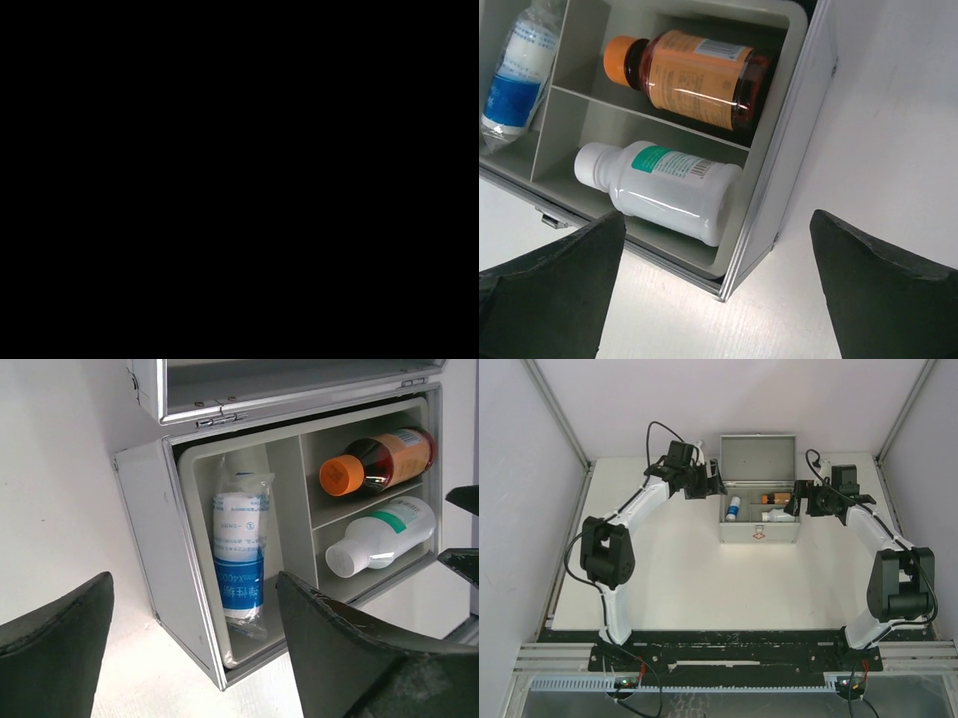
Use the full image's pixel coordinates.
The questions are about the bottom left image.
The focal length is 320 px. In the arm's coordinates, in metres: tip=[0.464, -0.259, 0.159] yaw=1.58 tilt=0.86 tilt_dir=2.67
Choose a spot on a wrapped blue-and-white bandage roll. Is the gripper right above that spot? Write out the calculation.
Wrapped blue-and-white bandage roll: at (241, 546)
Going straight down, the gripper lands at: (118, 540)
Gap right in the picture ~ 0.051 m
Gap up in the picture ~ 0.006 m
Picture right, in the arm's axes = (cos(yaw), sin(yaw)) = (cos(1.58), sin(1.58)) = (-0.009, 1.000)
Picture up, in the arm's axes = (-sin(yaw), cos(yaw)) = (-1.000, -0.009)
Move = gap right * picture right + gap up * picture up = 0.051 * (-0.009, 1.000) + 0.006 * (-1.000, -0.009) = (-0.006, 0.051) m
New position = tip + move = (0.464, -0.259) + (-0.006, 0.051) = (0.458, -0.208) m
Length of the move = sqrt((-0.006)**2 + 0.051**2) = 0.051 m
Lined up (within 0.02 m)? 0.051 >= 0.02, so no
